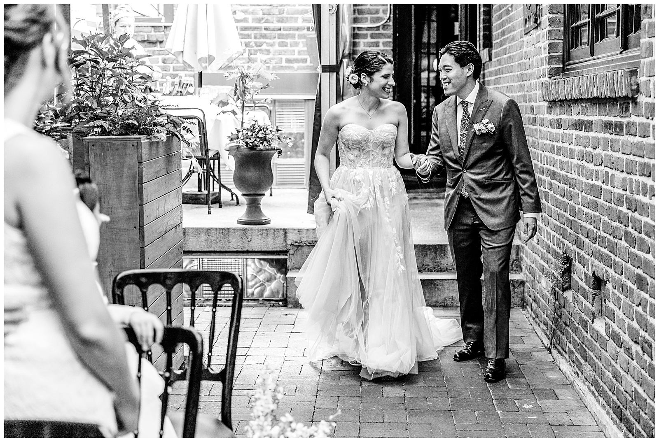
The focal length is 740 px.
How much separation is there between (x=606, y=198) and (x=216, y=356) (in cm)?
274

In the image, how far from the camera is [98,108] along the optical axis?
3.86 metres

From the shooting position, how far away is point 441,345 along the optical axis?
5.25m

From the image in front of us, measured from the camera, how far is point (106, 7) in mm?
7848

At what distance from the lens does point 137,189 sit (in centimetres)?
388

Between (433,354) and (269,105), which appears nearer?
(433,354)

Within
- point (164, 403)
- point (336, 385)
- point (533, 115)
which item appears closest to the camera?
point (164, 403)

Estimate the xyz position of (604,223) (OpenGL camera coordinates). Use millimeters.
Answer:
(1410, -14, -3820)

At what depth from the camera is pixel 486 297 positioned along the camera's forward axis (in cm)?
463

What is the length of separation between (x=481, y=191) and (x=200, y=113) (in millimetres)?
3672

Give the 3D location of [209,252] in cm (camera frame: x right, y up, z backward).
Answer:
(-107, -28, -659)

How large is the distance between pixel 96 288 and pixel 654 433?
2484 millimetres

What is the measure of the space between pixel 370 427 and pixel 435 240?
2914mm

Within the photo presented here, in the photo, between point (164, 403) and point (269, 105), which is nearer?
point (164, 403)

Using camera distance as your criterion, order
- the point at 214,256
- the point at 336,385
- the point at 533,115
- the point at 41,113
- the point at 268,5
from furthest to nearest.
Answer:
the point at 268,5 > the point at 214,256 > the point at 533,115 > the point at 336,385 > the point at 41,113

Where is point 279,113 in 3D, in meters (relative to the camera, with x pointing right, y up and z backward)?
(-0.66, 1.41, -9.76)

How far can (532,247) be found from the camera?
19.0 feet

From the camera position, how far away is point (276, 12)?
9.38m

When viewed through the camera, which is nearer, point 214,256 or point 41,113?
point 41,113

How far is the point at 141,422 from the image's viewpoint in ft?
6.23

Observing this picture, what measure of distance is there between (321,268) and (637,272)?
2058mm

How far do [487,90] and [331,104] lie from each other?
1954mm

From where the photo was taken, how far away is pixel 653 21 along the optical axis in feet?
10.1
